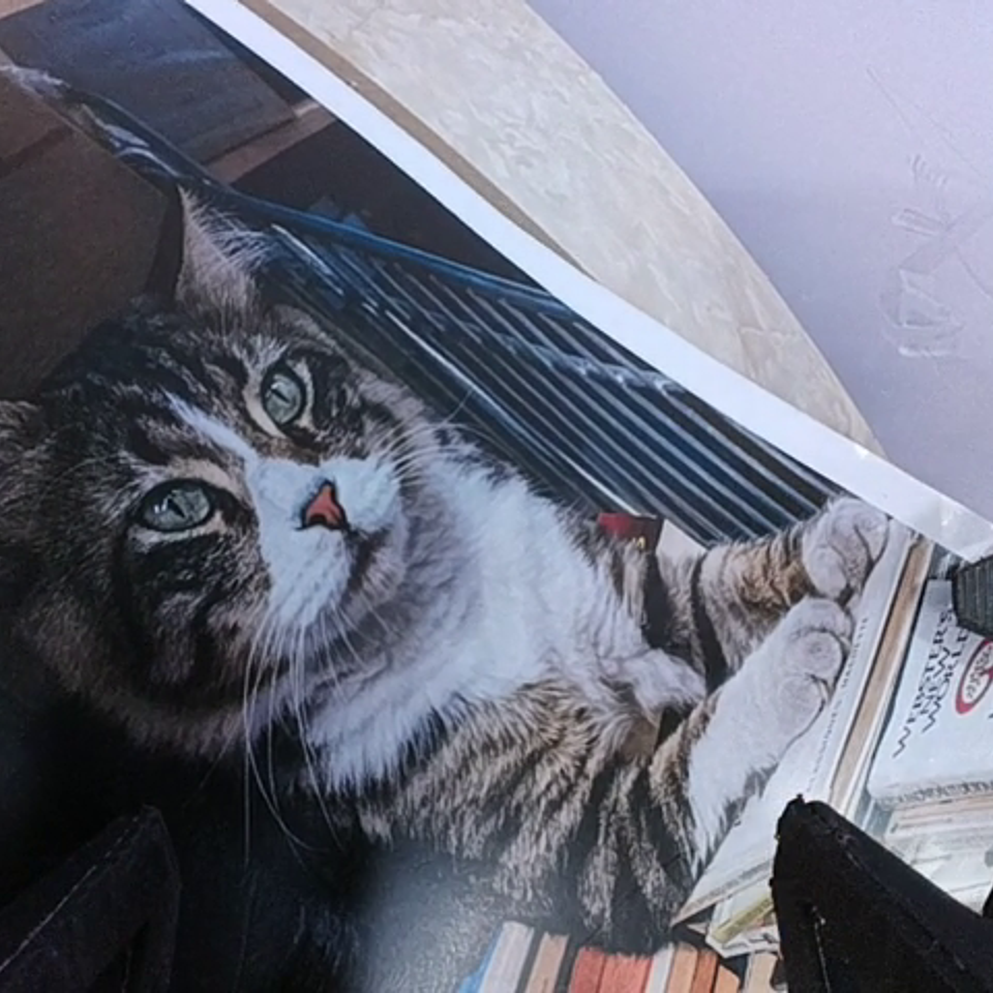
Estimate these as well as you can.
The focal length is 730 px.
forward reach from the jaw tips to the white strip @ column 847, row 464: 0.138 m.
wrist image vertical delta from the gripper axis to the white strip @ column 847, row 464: Up 0.001 m.
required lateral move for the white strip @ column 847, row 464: Right.
